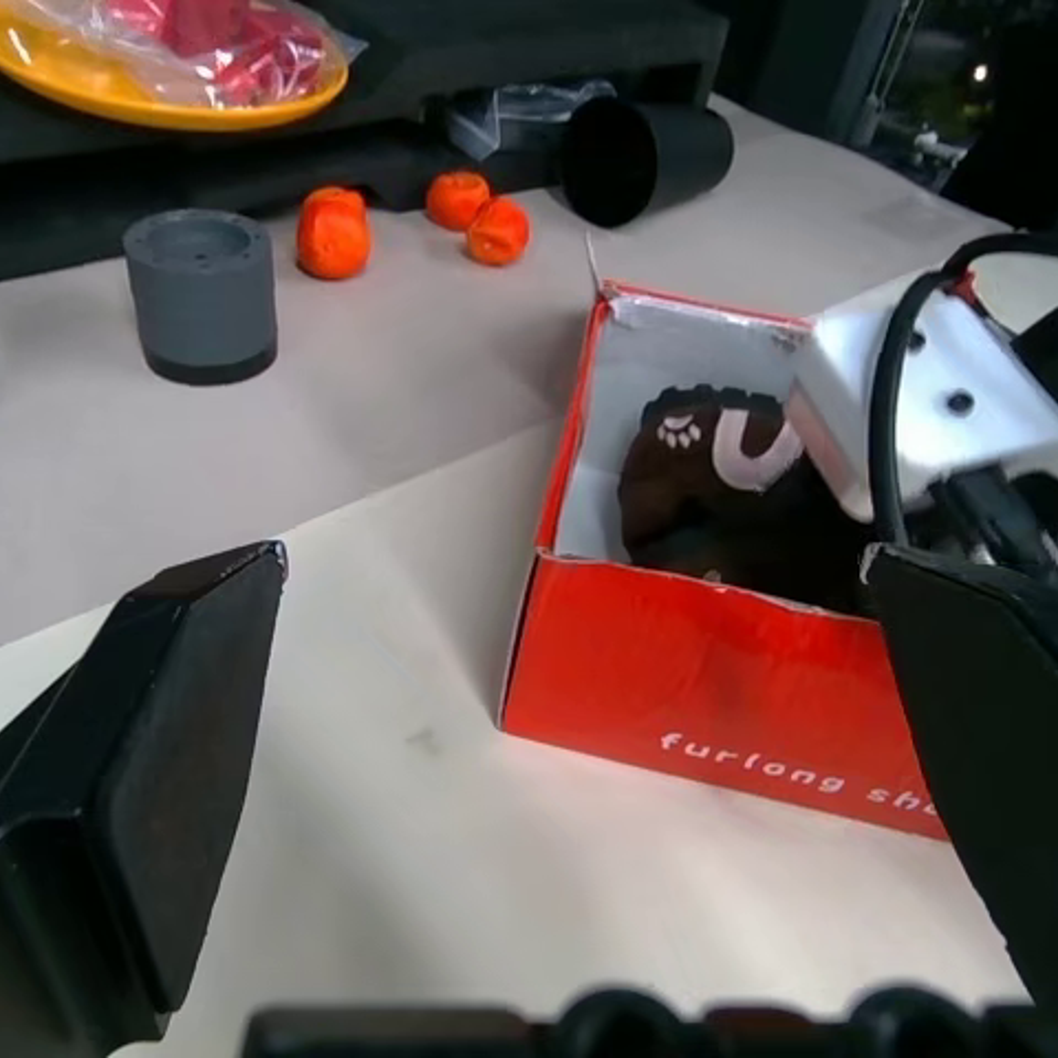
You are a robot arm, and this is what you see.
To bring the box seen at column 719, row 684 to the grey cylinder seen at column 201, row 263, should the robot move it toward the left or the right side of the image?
Left

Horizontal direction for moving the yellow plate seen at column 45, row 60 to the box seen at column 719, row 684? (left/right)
Right

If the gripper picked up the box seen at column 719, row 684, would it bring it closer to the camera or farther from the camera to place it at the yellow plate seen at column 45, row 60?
Farther

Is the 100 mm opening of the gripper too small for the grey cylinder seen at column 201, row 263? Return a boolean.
False

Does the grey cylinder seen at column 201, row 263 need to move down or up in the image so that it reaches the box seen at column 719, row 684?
Down

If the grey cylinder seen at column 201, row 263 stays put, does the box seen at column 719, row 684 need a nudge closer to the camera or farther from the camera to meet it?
Farther

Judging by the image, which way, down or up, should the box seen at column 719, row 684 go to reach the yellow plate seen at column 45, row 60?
Up

